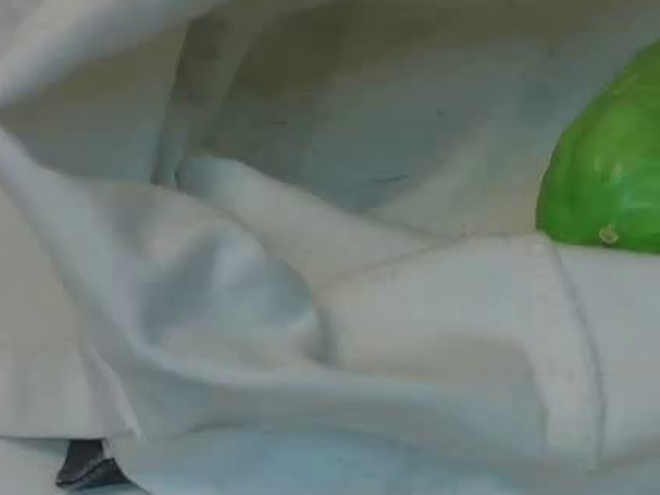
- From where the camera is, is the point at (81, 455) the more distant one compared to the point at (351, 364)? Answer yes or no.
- Yes.
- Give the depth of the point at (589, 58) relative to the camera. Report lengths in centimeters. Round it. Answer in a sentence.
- From where the picture was taken, the point at (589, 58) is about 37 cm away.
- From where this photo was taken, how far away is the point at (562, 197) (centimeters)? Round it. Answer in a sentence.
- The point at (562, 197) appears at a camera distance of 34 cm.
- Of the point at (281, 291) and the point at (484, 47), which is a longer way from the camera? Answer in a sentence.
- Of the pair the point at (281, 291) and the point at (484, 47), the one farther out is the point at (484, 47).
